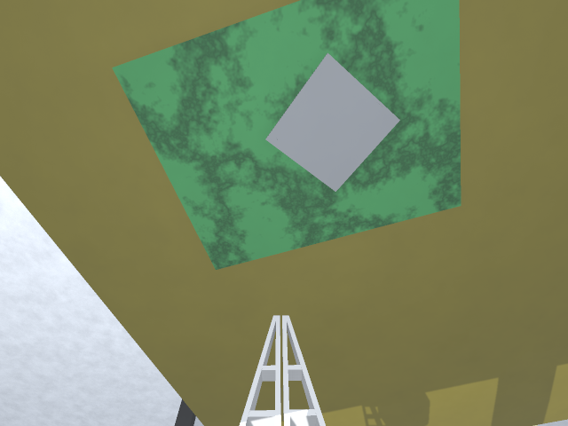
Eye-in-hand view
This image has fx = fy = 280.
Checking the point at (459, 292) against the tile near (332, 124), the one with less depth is the tile near (332, 124).
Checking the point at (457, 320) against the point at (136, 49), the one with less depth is the point at (136, 49).
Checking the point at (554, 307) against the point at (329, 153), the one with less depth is the point at (329, 153).
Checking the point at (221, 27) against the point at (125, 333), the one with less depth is the point at (221, 27).
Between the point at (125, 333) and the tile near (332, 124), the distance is 139.4cm.
